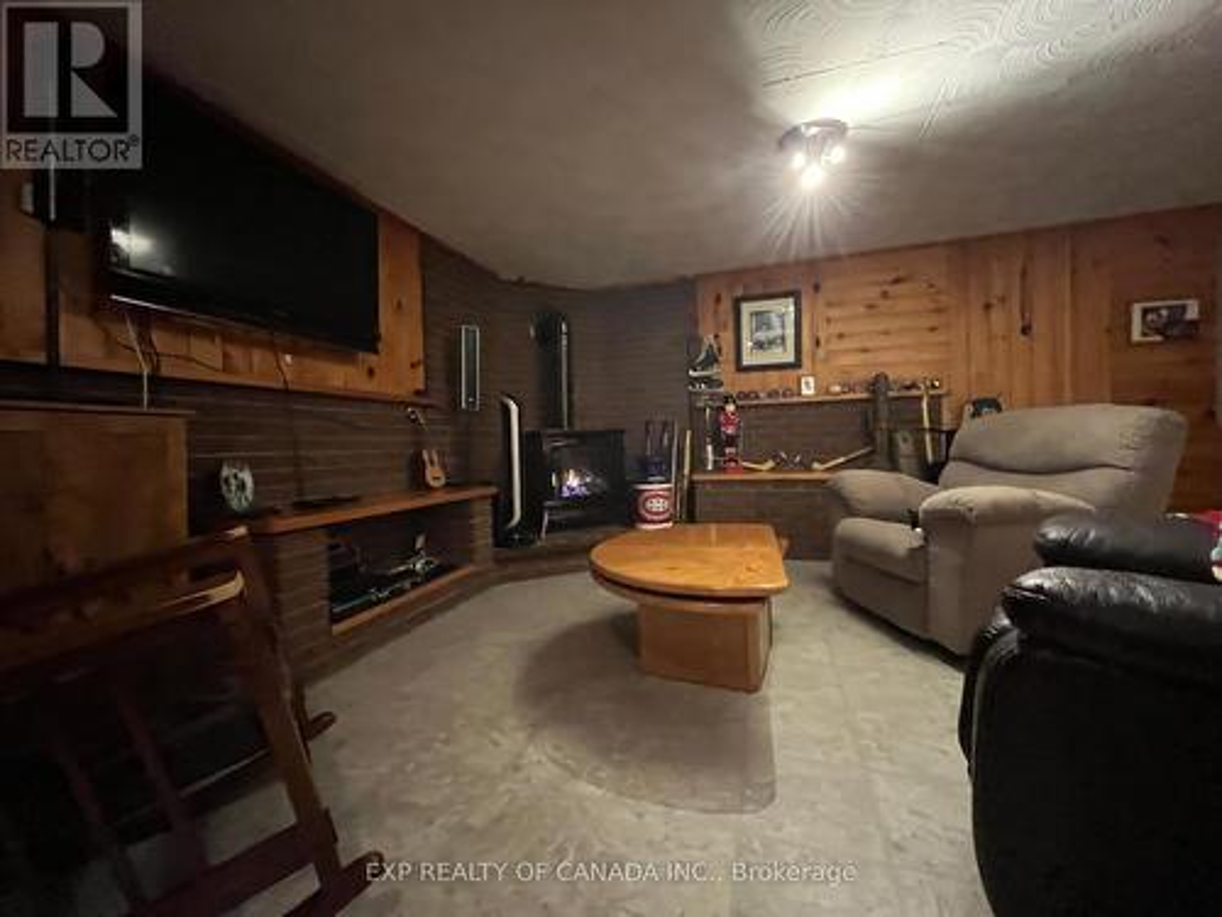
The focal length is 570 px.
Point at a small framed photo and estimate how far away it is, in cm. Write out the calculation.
Location: (768, 331)
Edge pixels: (758, 368), (775, 294)
Size in pixels = √((775 − 758)² + (368 − 294)²) = 76 px
True size ≈ 48.8 cm
Depth = focal length × true size ÷ size in pixels = 570 × 48.8 ÷ 76 = 366.0 cm
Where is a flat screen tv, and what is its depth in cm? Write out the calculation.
Location: (238, 233)
Edge pixels: (111, 174), (377, 309)
Size in pixels = √((377 − 111)² + (309 − 174)²) = 298 px
True size ≈ 102.7 cm
Depth = focal length × true size ÷ size in pixels = 570 × 102.7 ÷ 298 = 196.4 cm
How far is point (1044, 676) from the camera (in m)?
0.94
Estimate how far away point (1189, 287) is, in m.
3.02
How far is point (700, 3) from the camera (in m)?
1.62
